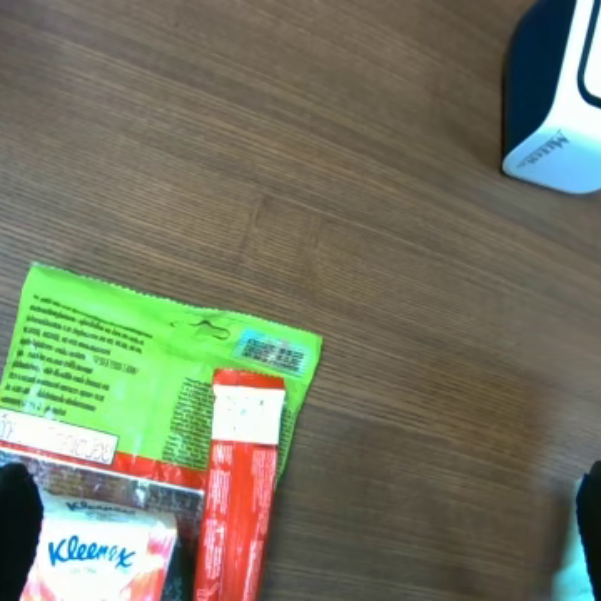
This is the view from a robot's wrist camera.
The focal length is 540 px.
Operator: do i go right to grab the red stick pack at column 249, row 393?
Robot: no
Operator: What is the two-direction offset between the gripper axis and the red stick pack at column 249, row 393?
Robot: left by 2.8 centimeters; down by 7.3 centimeters
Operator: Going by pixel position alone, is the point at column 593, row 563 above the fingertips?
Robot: no
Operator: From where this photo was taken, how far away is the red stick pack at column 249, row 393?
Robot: 24.6 centimeters
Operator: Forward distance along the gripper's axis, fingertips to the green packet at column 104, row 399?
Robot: 11.5 centimeters
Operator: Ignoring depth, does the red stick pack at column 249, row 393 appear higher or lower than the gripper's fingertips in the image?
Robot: higher
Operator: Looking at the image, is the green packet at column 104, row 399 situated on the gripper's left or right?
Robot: left
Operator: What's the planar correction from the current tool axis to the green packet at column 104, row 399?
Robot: left by 8.7 centimeters; down by 6.5 centimeters
